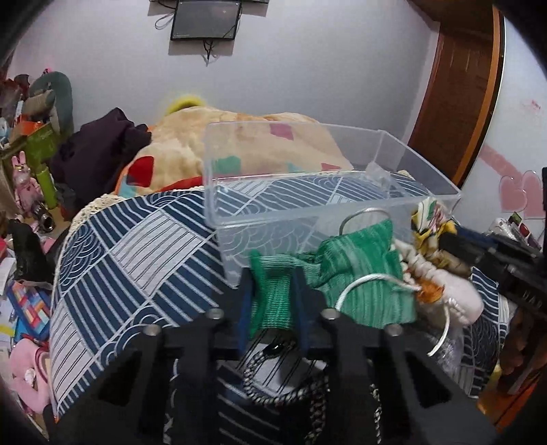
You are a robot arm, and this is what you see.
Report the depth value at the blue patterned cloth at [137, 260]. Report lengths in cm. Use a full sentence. Along the camera's viewing axis, the blue patterned cloth at [137, 260] is 15.5 centimetres out.
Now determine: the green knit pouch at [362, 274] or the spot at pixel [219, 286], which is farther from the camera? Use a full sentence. Of the green knit pouch at [362, 274] and the spot at pixel [219, 286], the more distant from the viewpoint is the spot at pixel [219, 286].
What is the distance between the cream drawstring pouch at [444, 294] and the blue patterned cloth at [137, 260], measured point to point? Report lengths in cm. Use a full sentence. Measured point to point, the cream drawstring pouch at [444, 294] and the blue patterned cloth at [137, 260] are 23.4 centimetres apart.
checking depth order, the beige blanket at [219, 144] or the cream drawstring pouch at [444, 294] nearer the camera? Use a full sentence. Of the beige blanket at [219, 144] and the cream drawstring pouch at [444, 294], the shallower in depth is the cream drawstring pouch.
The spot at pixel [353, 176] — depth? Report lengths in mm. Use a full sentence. The camera sees the spot at pixel [353, 176] at a depth of 294 millimetres.
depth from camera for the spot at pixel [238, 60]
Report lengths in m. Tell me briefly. The spot at pixel [238, 60] sits 1.044 metres from the camera.
